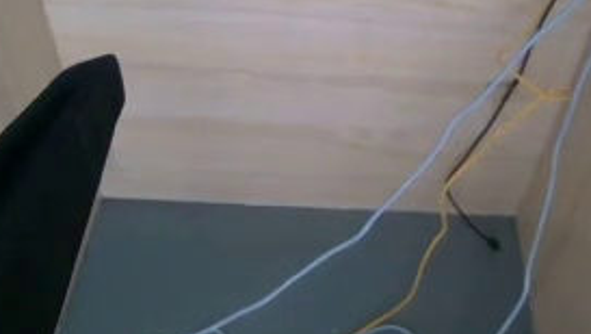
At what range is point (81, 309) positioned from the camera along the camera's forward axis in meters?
1.254

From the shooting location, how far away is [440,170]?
1.237 m

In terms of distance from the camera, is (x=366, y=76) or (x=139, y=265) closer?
(x=366, y=76)

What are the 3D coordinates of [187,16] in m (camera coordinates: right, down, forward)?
(-0.148, -0.210, 1.019)

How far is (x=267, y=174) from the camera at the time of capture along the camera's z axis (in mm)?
1286

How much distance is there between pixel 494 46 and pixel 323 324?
530 millimetres

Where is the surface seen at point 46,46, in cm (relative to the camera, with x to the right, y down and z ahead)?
(-34.6, -16.9, 104.0)

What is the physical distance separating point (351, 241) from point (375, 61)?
1.221ft

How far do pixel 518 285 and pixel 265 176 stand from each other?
475 millimetres

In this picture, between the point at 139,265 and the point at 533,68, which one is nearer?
the point at 533,68

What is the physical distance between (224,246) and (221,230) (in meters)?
0.031

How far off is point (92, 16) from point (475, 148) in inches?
24.84

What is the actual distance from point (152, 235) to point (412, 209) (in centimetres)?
46.6

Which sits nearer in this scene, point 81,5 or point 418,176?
point 81,5

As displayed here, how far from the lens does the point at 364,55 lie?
1055 millimetres

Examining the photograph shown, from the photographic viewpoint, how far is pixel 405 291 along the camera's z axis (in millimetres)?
1246

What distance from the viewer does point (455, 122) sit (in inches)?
45.19

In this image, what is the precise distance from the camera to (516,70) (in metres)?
1.050

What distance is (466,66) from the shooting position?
1.056 metres

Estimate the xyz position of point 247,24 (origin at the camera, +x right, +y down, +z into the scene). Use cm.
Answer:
(-6.4, -20.0, 102.6)

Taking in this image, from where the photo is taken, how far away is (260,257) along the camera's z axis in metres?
1.293
